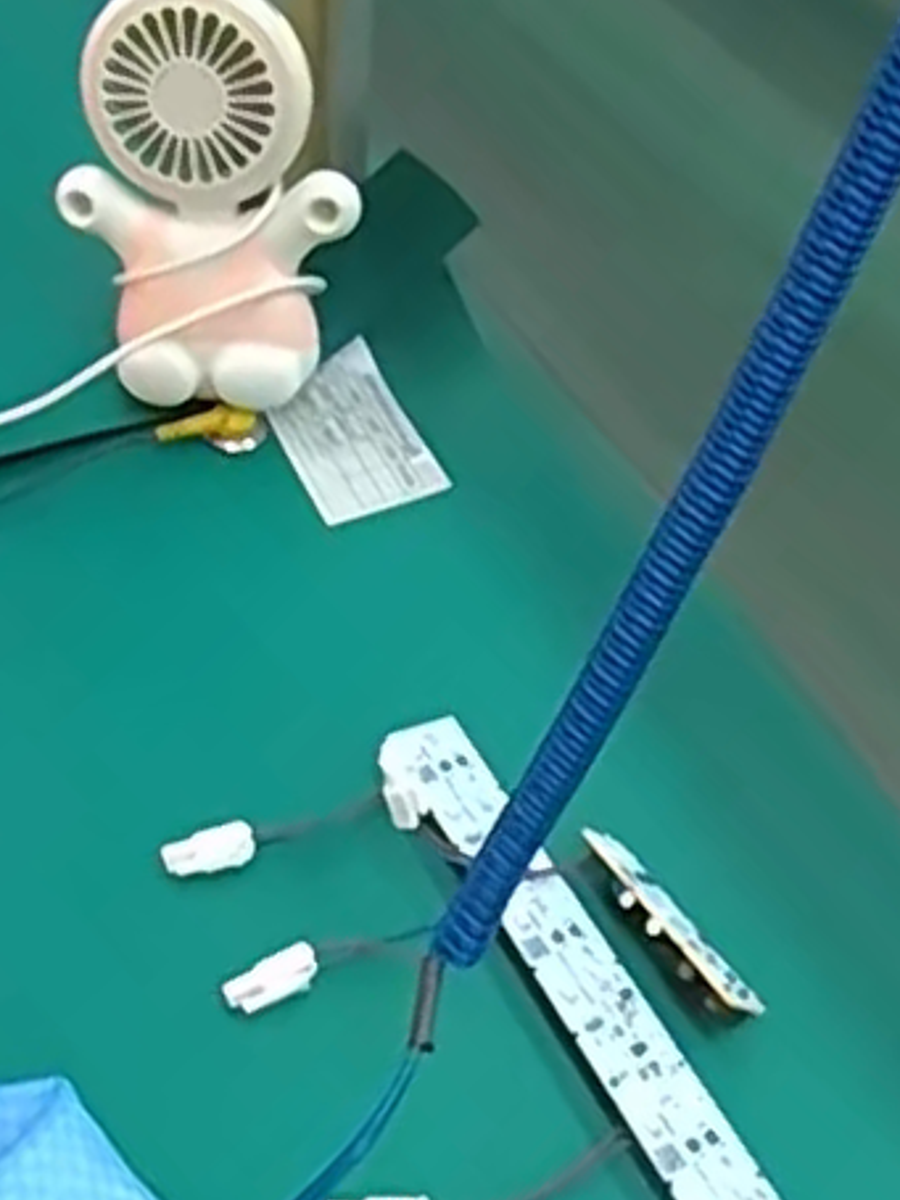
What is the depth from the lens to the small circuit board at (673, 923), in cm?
42.1
